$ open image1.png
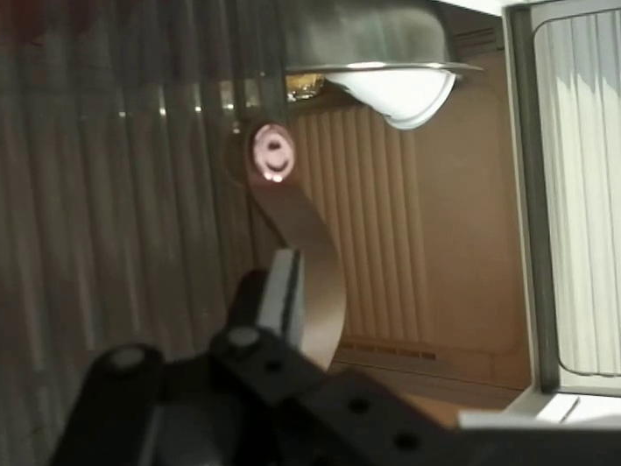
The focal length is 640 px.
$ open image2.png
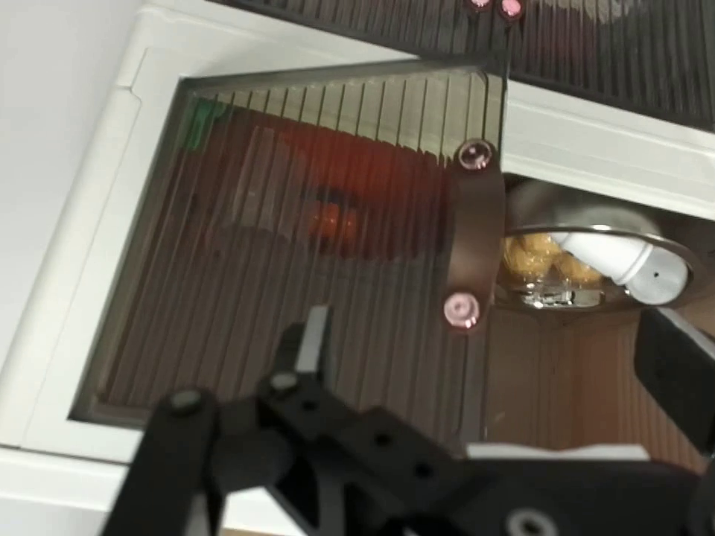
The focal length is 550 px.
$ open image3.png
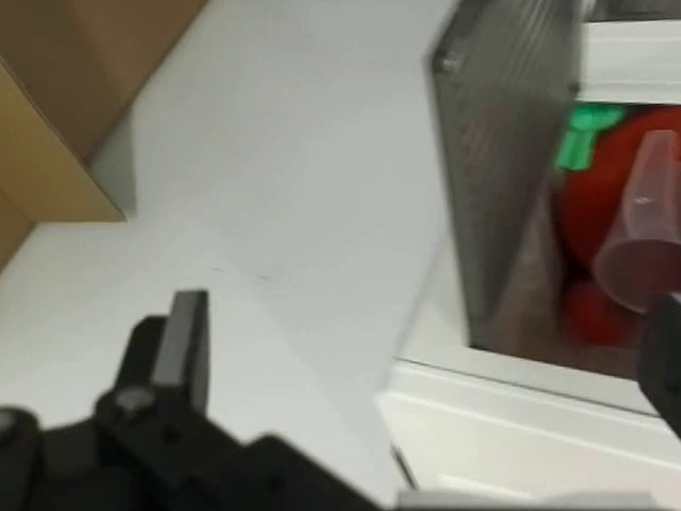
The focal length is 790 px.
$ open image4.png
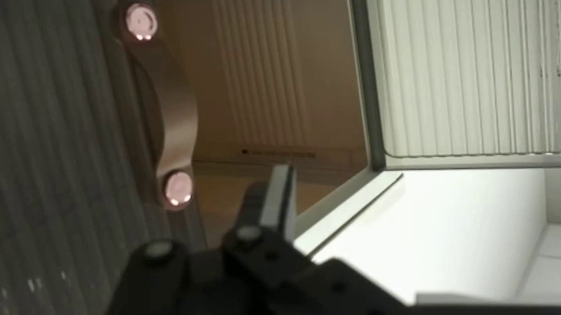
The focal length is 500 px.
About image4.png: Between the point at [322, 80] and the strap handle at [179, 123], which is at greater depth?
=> I think the point at [322, 80].
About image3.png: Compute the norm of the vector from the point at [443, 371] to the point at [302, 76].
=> Approximately 80.3 cm.
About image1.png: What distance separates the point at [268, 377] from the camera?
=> Somewhere near 10.7 cm.
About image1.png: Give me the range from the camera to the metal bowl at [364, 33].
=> It's roughly 25.3 cm from the lens.
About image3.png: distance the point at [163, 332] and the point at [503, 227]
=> 28.5 cm
